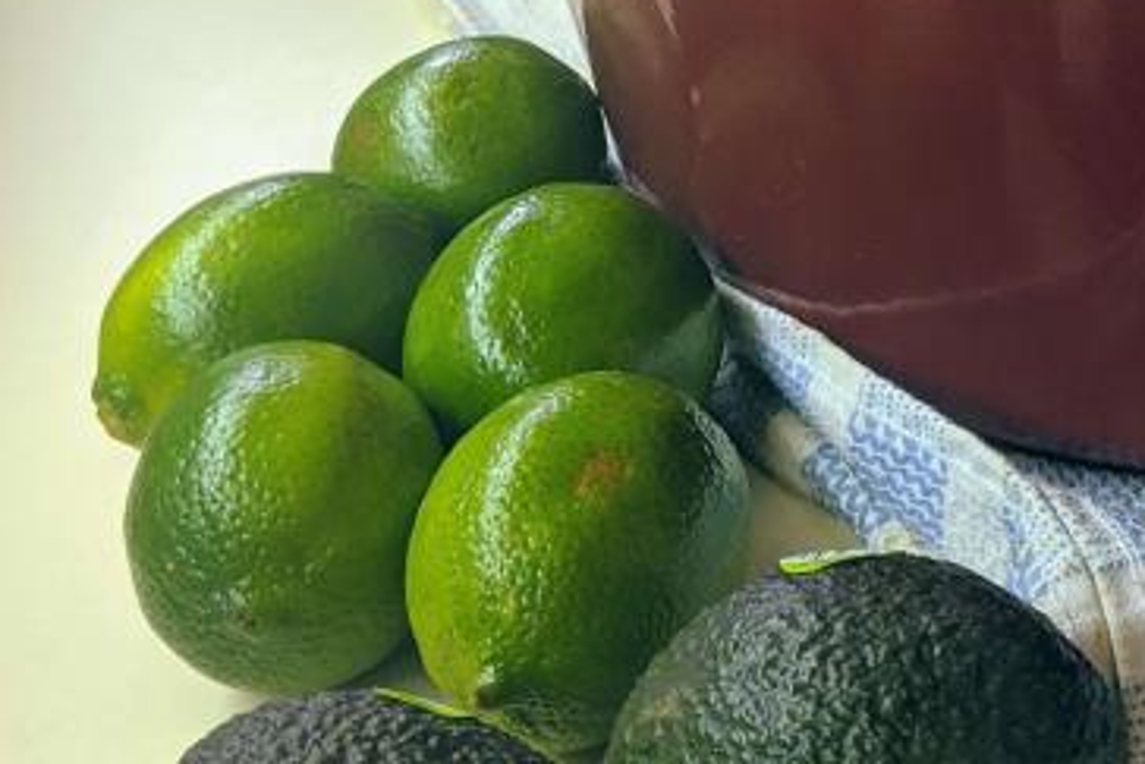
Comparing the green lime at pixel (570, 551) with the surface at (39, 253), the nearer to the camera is the green lime at pixel (570, 551).
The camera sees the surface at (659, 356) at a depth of 68.5 centimetres.
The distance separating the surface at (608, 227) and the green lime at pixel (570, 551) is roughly 7.8 centimetres.
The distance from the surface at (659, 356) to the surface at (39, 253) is 17.5 centimetres.
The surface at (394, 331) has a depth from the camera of 70.2 centimetres.
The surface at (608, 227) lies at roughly 68.4 centimetres from the camera.
